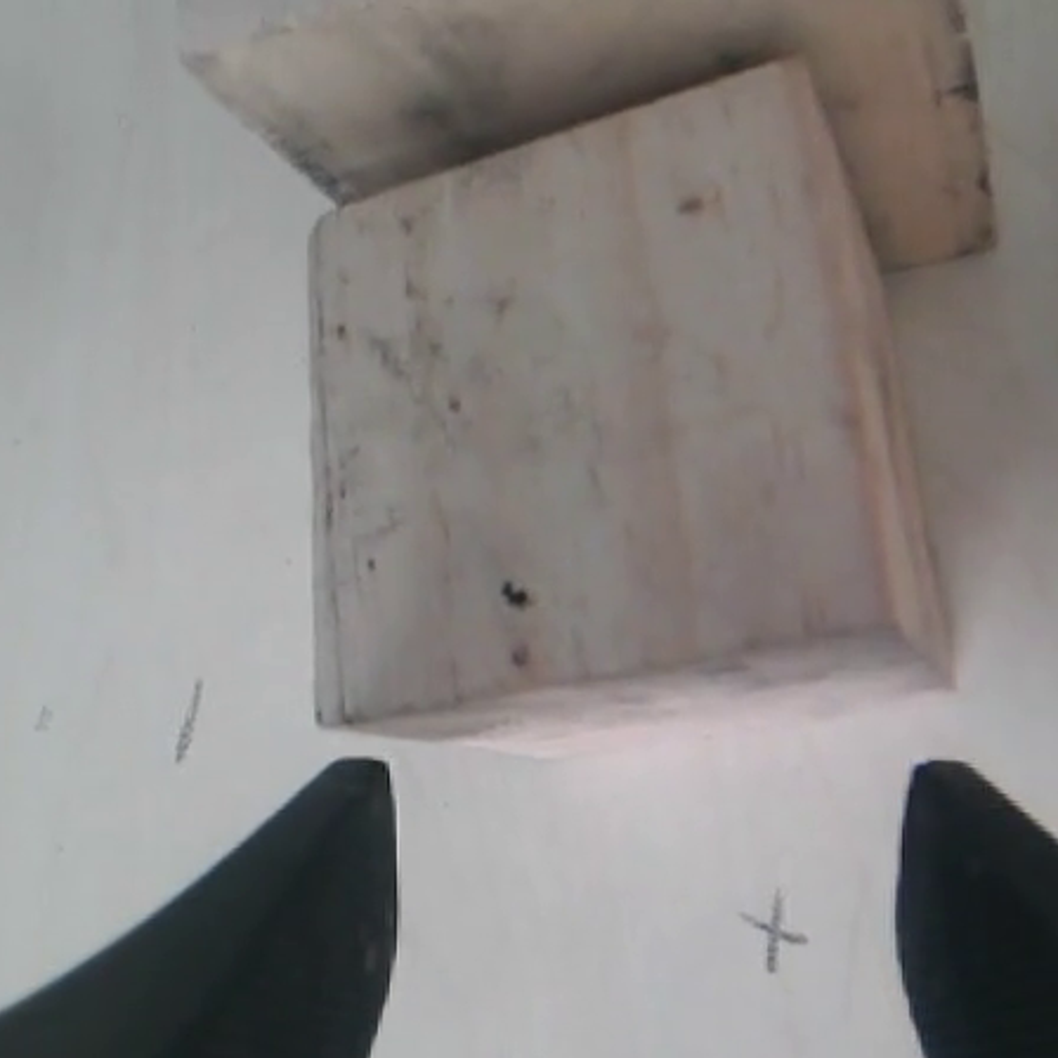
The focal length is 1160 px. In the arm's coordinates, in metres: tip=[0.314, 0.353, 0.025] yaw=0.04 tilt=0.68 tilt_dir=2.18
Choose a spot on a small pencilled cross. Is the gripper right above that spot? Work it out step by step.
Small pencilled cross: at (771, 929)
Going straight down, the gripper lands at: (760, 814)
Gap right in the image ≈ 0.001 m
Gap up in the image ≈ -0.015 m
Image right, in the arm's axes = (cos(yaw), sin(yaw)) = (cos(0.04), sin(0.04)) = (0.999, 0.040)
Image up, in the arm's axes = (-sin(yaw), cos(yaw)) = (-0.040, 0.999)
Move = gap right × image right + gap up × image up = 0.001 × (0.999, 0.040) + (-0.015) × (-0.040, 0.999) = (0.002, -0.015) m
Goal = tip + move = (0.314, 0.353) + (0.002, -0.015) = (0.316, 0.338) m
Length of the move = √(0.002² + (-0.015)²) = 0.015 m
Lined up (within 0.02 m)? 0.015 < 0.02, so yes
